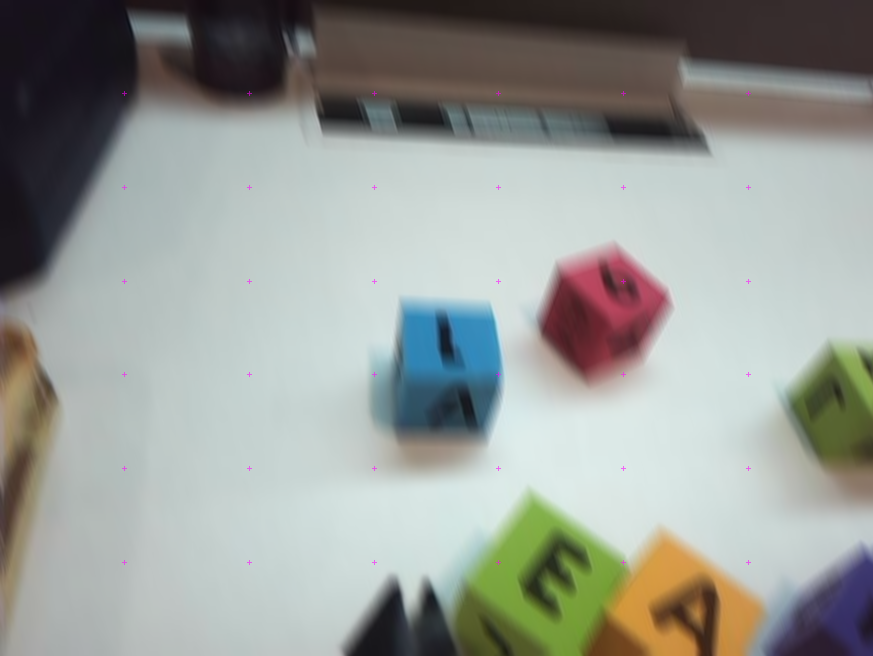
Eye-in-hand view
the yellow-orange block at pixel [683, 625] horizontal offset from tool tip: 3.5 inches to the right
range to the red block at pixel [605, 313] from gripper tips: 11.6 inches
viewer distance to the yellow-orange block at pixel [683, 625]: 10.0 inches
